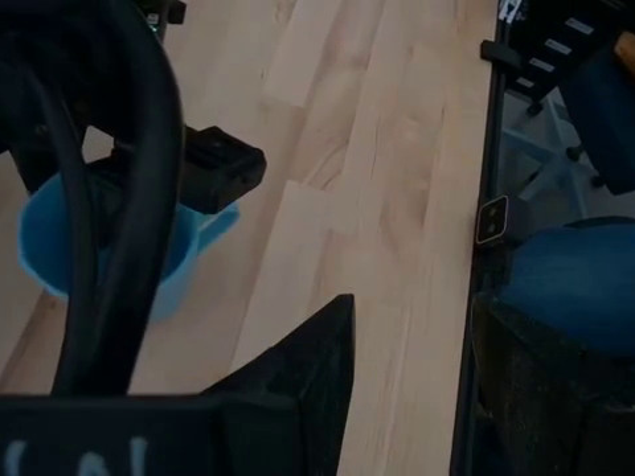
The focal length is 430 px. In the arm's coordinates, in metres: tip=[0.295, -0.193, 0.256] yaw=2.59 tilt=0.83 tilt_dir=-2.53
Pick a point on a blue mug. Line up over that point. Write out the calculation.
Blue mug: pixel (42, 220)
Where the gripper would land: (262, 387)
Error right in the image ≈ -0.140 m
Error up in the image ≈ 0.077 m
Image right, in the arm's axes = (cos(yaw), sin(yaw)) = (cos(2.59), sin(2.59)) = (-0.852, 0.524)
Image up, in the arm's axes = (-sin(yaw), cos(yaw)) = (-0.524, -0.852)
Move = error right · image right + error up · image up = -0.140 · (-0.852, 0.524) + 0.077 · (-0.524, -0.852) = (0.079, -0.139) m
Goal = tip + move = (0.295, -0.193) + (0.079, -0.139) = (0.374, -0.332) m
Distance to move = √(0.079² + (-0.139)²) = 0.160 m
Already lined up (within 0.02 m)? 0.160 ≥ 0.02, so no
